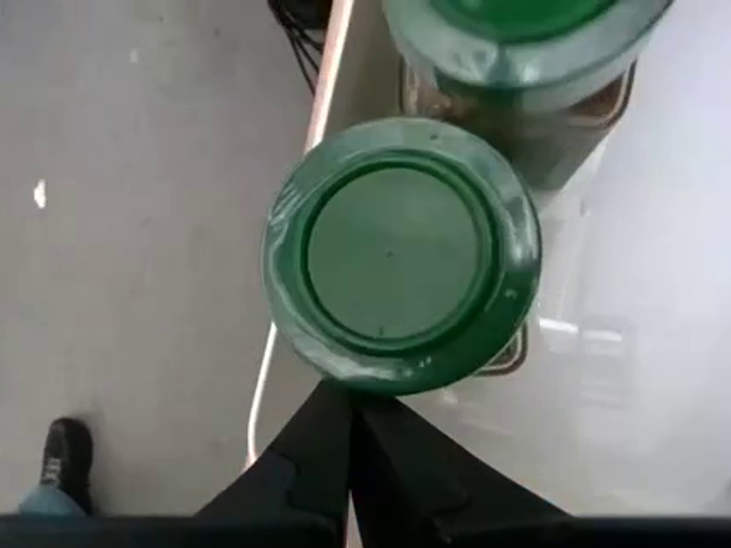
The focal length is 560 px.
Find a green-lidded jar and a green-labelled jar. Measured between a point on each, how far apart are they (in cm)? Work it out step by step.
Green-lidded jar: pixel (402, 239), depth ≈ 8.7 cm
Green-labelled jar: pixel (523, 55), depth ≈ 7.8 cm
Gap across the image ≈ 3.0 cm
Depth gap = 8.7 − 7.8 = 0.9 cm
Straight-line distance = √(gap across the image² + depth gap²) = √(3.0² + 0.9²) = 3.1 cm
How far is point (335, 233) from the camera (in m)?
0.089
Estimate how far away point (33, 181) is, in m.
1.254
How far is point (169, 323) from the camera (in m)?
1.163
